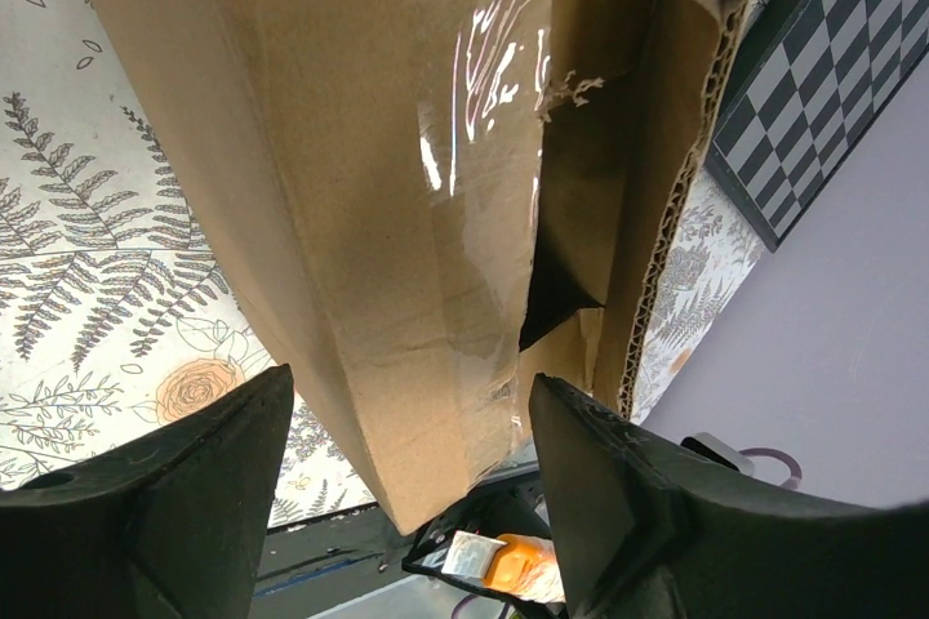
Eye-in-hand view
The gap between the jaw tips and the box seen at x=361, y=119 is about 0.08 meters.
